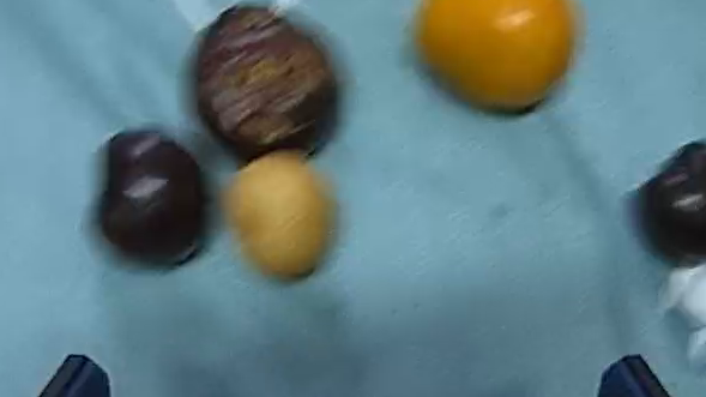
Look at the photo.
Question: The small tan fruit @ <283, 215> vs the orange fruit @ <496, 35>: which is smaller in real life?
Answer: the small tan fruit

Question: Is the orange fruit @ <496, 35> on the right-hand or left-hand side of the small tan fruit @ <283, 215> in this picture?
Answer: right

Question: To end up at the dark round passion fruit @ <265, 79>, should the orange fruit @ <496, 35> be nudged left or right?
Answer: left

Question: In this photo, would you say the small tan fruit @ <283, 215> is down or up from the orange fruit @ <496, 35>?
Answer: down

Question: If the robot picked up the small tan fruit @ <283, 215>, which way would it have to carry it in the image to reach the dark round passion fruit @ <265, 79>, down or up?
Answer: up

